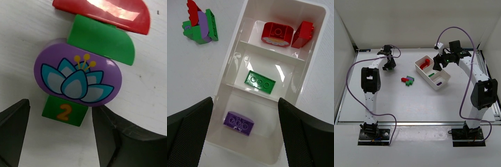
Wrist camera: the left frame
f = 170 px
- lateral correction for the red brick @ (102, 7): right 0.029 meters
- the green brick @ (102, 39) side relative to gripper (left/right): right
- TCP approach offset of the red brick @ (102, 7): 0.024 meters
